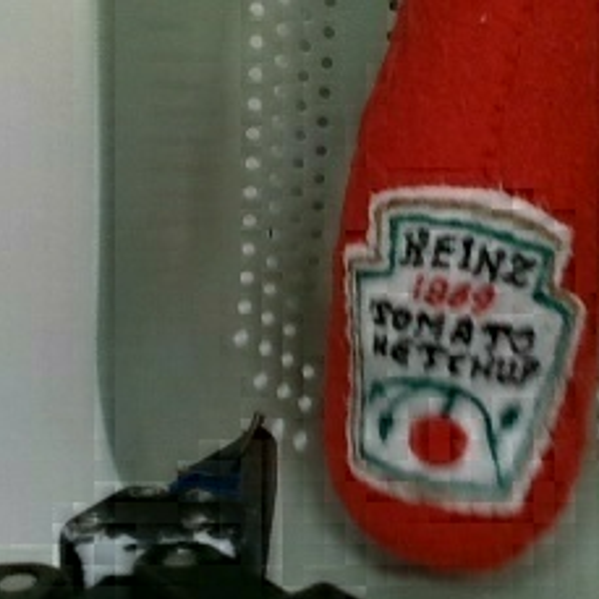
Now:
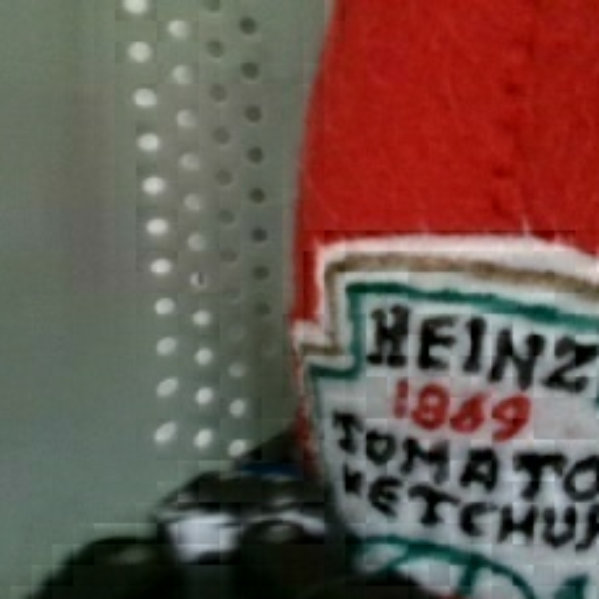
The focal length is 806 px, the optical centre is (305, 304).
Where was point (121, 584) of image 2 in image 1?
on the gripper
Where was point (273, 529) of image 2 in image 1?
on the gripper
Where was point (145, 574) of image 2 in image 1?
on the gripper
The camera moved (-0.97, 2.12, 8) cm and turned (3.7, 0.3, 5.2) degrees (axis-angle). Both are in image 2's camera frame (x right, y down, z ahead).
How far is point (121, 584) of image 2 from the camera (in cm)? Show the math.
Same point in image 1: it moves with the camera, so can't triangulate
Estimated depth ~ 9.7 cm
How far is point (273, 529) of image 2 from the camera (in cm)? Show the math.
Same point in image 1: it moves with the camera, so can't triangulate
Estimated depth ~ 11.1 cm
